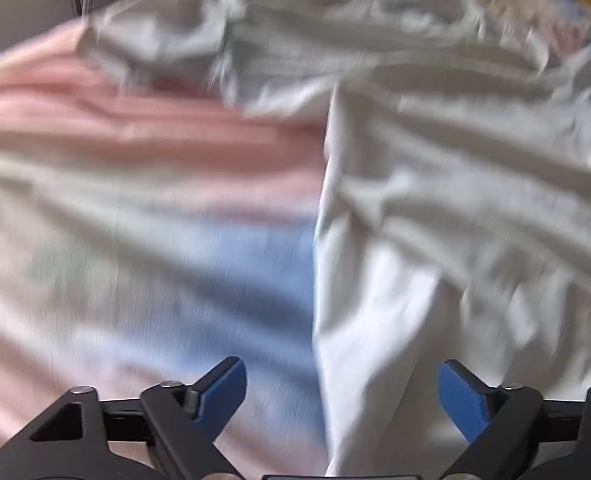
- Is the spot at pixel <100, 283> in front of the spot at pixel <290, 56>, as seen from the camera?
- Yes.
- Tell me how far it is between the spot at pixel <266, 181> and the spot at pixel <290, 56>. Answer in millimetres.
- About 156 millimeters, straight-line.
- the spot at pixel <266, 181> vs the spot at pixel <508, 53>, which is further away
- Looks like the spot at pixel <508, 53>.
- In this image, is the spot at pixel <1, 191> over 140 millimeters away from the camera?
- Yes.
